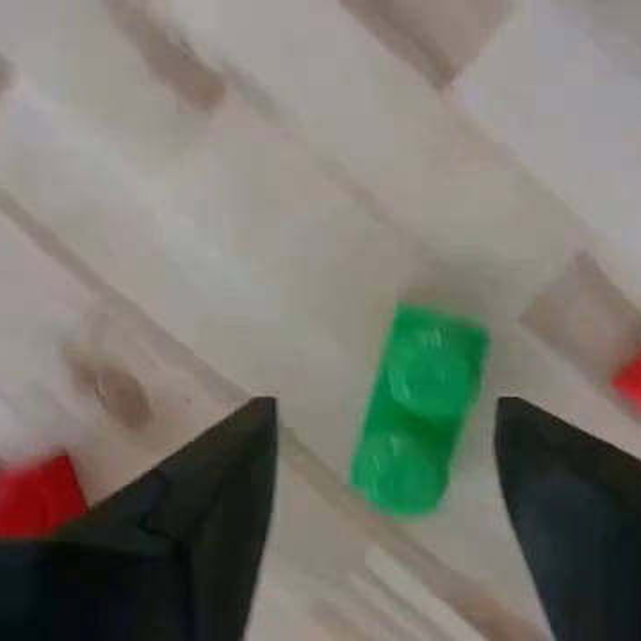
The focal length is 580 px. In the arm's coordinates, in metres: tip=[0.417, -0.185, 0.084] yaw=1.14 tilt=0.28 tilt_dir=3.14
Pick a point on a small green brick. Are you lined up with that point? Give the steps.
Small green brick: at (417, 410)
Going straight down, the gripper lands at: (400, 373)
Gap right in the picture ≈ 0.005 m
Gap up in the picture ≈ -0.012 m
Picture right, in the arm's axes = (cos(yaw), sin(yaw)) = (cos(1.14), sin(1.14)) = (0.418, 0.909)
Picture up, in the arm's axes = (-sin(yaw), cos(yaw)) = (-0.909, 0.418)
Move = gap right * picture right + gap up * picture up = 0.005 * (0.418, 0.909) + (-0.012) * (-0.909, 0.418) = (0.013, 0.000) m
Target = tip + move = (0.417, -0.185) + (0.013, 0.000) = (0.430, -0.185) m
Distance to move = sqrt(0.013^2 + 0.000^2) = 0.013 m
Lined up (within 0.02 m)? 0.013 < 0.02, so yes
